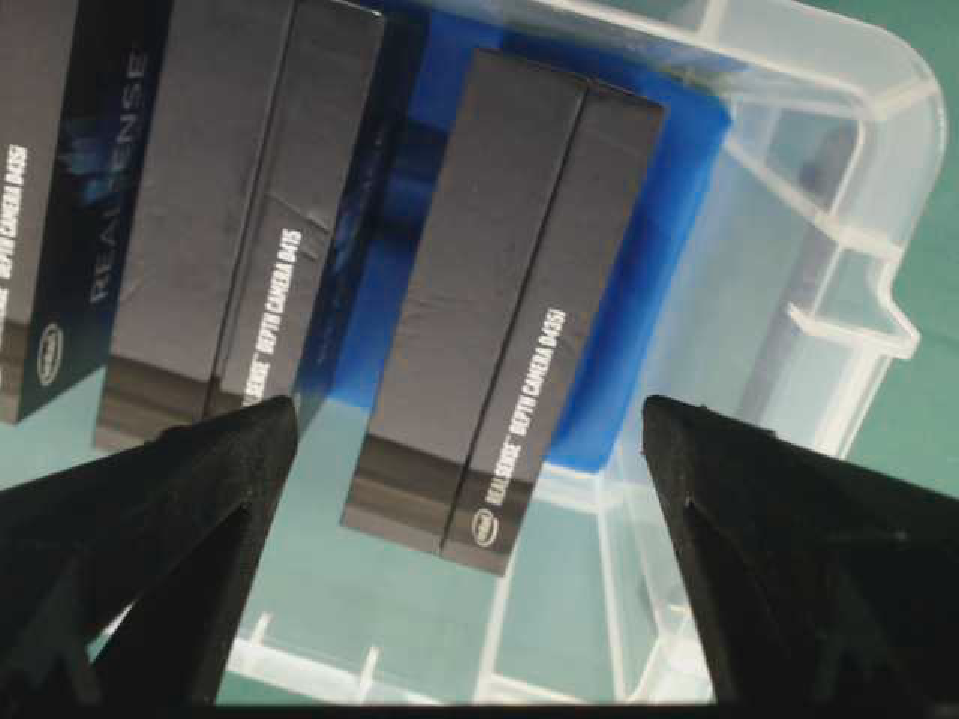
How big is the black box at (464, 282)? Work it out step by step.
Physical size ~ 14.3 cm
Edge pixels: (386, 539), (532, 65)
Size in pixels = sqrt((532 - 386)**2 + (539 - 65)**2) = 496 px
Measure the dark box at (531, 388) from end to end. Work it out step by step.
Physical size ~ 14.3 cm
Edge pixels: (473, 565), (630, 95)
Size in pixels = sqrt((630 - 473)**2 + (565 - 95)**2) = 496 px
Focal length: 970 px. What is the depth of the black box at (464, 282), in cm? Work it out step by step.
Depth = focal length * physical size / size in pixels = 970 * 14.3 / 496 = 28.0 cm
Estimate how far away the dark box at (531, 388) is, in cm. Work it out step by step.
Depth = focal length * physical size / size in pixels = 970 * 14.3 / 496 = 28.0 cm
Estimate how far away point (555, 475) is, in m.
0.373
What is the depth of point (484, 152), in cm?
26.1
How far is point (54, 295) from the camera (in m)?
0.299
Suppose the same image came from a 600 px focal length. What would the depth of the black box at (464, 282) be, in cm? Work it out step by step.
Depth = focal length * physical size / size in pixels = 600 * 14.3 / 496 = 17.3 cm
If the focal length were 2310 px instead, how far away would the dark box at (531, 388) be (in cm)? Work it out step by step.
Depth = focal length * physical size / size in pixels = 2310 * 14.3 / 496 = 66.6 cm
